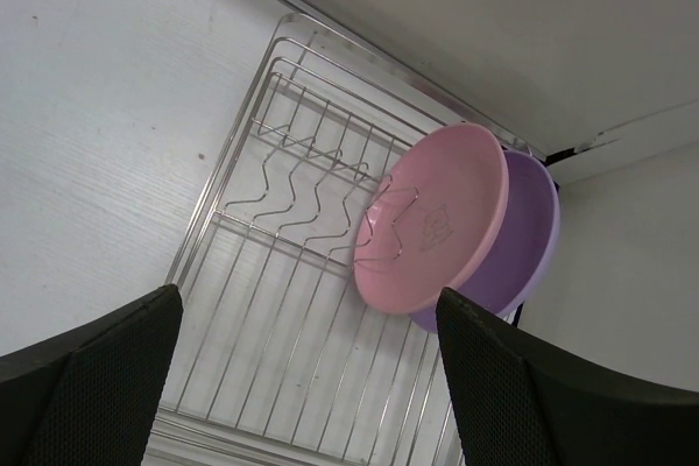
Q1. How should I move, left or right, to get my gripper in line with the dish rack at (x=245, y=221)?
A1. Left.

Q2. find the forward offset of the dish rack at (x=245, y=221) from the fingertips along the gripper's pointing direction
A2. About 240 millimeters.

